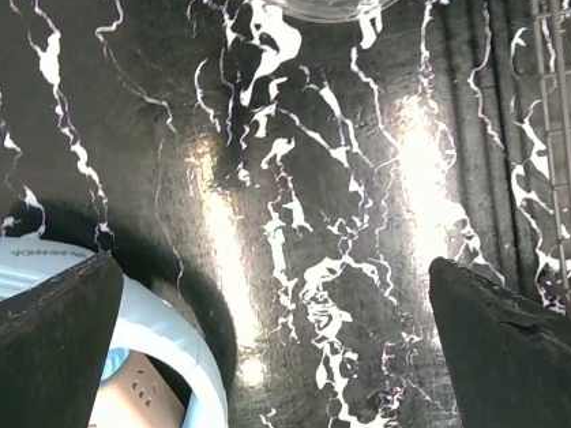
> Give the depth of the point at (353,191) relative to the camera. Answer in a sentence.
Seen from the camera, the point at (353,191) lies at a depth of 308 mm.
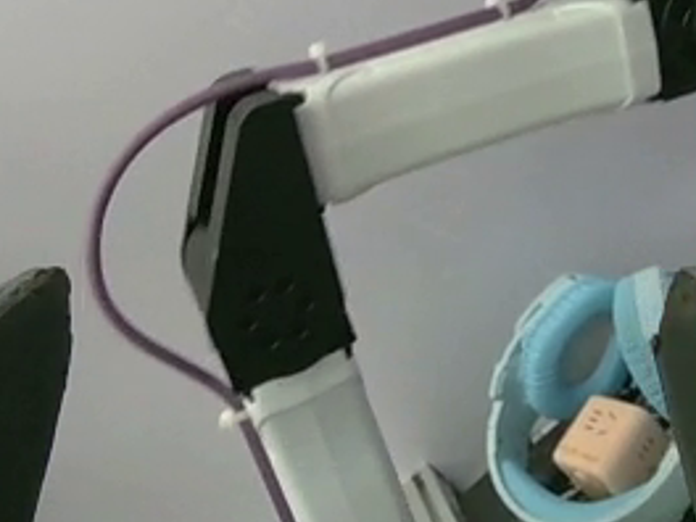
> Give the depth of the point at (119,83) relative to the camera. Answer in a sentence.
Seen from the camera, the point at (119,83) lies at a depth of 745 mm.
